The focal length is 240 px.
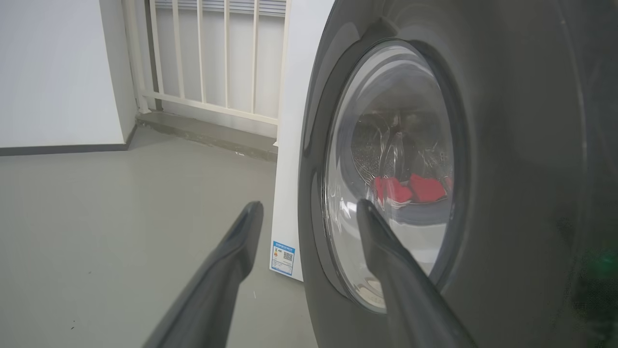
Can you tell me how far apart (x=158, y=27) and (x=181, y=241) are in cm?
114.5

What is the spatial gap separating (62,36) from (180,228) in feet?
3.483

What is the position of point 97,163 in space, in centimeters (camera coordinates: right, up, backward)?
(-105.3, 2.8, -112.6)

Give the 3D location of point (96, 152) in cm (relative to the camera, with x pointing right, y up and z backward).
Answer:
(-116.2, 9.1, -123.6)

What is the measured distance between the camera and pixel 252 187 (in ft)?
3.559

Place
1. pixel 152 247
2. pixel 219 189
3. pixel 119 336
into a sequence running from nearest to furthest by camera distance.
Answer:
pixel 119 336, pixel 152 247, pixel 219 189

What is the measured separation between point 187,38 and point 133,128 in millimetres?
644

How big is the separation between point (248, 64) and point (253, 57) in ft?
0.187

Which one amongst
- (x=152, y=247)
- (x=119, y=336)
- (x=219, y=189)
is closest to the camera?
(x=119, y=336)

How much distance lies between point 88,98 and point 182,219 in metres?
0.873

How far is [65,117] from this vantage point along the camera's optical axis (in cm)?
111.4

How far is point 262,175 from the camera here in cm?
120.0

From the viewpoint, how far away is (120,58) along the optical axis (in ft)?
3.888

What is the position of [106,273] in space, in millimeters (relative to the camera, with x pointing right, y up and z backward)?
(-549, -281, -610)

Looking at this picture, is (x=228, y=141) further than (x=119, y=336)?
Yes

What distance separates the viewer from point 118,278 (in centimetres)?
60.2

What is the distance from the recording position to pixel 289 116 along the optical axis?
0.483 meters

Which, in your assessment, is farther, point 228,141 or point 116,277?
point 228,141

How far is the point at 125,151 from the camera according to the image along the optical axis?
1284mm

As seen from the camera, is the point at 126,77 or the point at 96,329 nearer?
the point at 96,329

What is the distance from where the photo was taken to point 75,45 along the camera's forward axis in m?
1.006

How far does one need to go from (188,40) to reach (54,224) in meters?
0.984

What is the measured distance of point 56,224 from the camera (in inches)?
29.05
